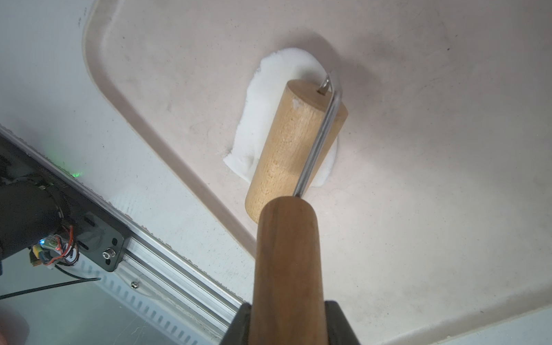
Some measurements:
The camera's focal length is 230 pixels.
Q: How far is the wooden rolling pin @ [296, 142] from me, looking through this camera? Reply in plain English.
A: It's 13.8 cm away.
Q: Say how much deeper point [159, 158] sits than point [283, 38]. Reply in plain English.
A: That's about 4.8 cm.
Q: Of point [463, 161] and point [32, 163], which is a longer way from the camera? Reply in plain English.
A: That's point [32, 163].
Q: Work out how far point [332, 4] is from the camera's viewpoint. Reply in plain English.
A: I'd say 15.5 cm.
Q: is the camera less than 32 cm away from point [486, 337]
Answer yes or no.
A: Yes.
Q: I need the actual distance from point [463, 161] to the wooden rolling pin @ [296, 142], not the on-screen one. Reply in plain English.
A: Around 12.7 cm, point to point.
